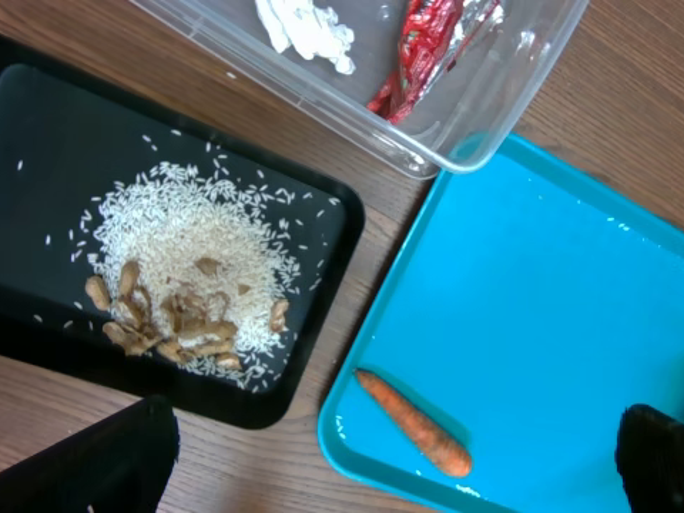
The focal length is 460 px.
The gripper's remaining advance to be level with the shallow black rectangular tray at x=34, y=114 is 25 cm.
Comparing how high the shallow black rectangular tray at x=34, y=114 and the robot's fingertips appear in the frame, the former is higher.
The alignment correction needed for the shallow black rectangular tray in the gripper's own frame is 25 cm to the left and 2 cm up.
